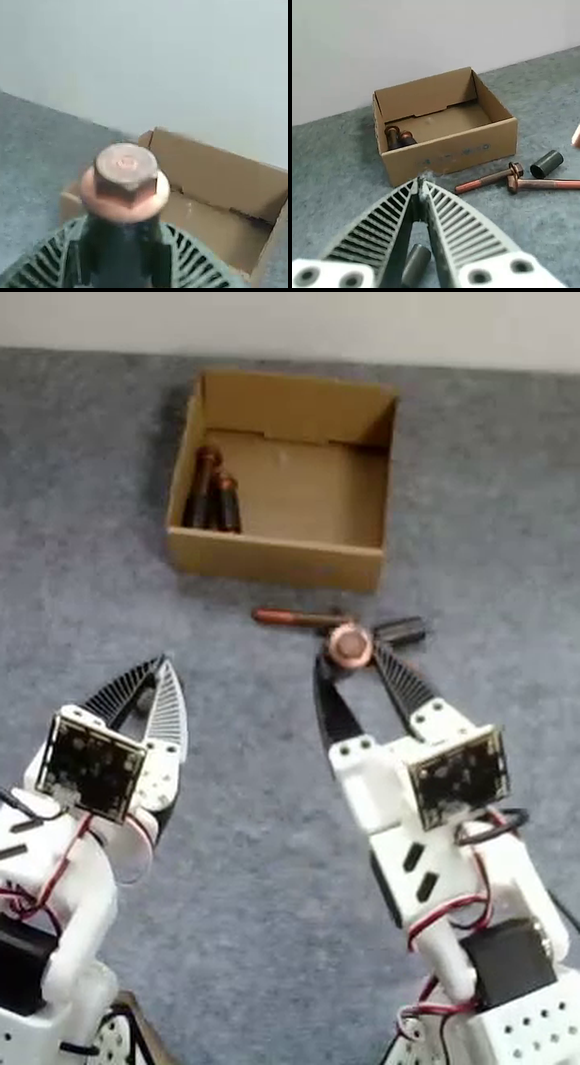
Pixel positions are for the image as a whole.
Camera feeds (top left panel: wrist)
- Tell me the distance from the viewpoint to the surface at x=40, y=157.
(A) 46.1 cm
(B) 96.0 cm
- (A) 46.1 cm
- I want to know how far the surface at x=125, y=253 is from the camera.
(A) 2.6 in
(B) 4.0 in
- (B) 4.0 in
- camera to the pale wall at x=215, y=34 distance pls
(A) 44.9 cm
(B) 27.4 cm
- (A) 44.9 cm
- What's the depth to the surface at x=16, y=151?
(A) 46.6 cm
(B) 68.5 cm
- (A) 46.6 cm
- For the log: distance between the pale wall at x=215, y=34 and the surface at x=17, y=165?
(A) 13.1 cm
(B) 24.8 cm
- (B) 24.8 cm
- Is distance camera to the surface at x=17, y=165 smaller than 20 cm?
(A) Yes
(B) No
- (B) No
